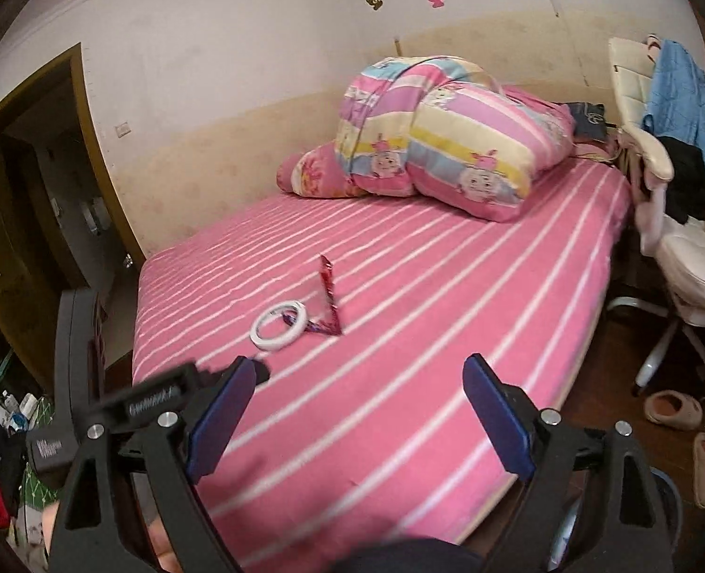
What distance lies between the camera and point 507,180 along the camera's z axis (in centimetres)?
50.9

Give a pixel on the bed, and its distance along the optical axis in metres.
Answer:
(452,334), 0.359 metres

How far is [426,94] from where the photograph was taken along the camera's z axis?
1.992 ft

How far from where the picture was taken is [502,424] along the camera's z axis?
81mm

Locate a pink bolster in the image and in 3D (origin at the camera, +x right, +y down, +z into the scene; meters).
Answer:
(311, 174), at (-0.165, -0.448, 1.093)

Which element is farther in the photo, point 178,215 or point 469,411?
point 178,215

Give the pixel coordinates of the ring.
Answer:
[278, 328]

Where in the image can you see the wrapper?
(329, 296)

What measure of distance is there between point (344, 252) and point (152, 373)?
48.3 centimetres

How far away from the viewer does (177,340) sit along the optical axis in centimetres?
51.5

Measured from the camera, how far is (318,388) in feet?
1.129

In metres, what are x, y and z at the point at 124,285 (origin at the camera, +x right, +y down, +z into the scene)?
(-2.719, 0.001, 2.667)

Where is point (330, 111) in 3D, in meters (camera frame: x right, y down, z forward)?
(-0.167, -1.306, 1.873)

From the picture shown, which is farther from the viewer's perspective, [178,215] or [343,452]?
[178,215]

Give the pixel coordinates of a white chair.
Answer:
(677, 244)

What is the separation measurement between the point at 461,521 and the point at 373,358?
0.778ft

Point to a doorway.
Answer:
(43,193)

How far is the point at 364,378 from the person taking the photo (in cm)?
33.9

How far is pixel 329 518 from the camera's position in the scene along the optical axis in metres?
0.215

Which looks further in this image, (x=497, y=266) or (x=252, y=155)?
(x=252, y=155)

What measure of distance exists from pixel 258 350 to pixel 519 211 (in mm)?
621

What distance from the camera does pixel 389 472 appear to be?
0.810 feet
